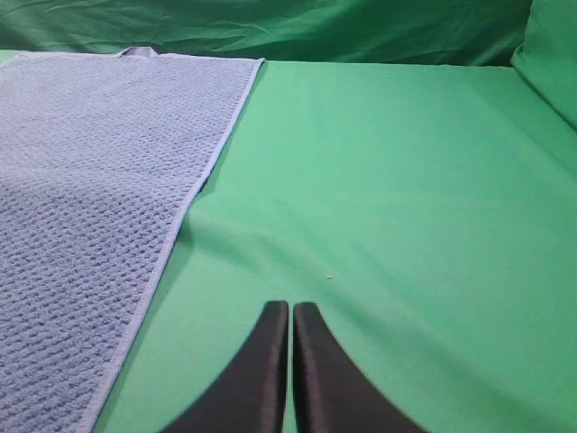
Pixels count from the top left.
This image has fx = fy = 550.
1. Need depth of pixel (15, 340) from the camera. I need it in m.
0.304 meters.
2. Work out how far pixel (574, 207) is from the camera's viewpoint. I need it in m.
0.422 meters.
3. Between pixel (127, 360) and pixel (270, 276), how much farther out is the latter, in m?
0.050 meters.
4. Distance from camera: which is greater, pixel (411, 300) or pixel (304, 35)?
Pixel (304, 35).
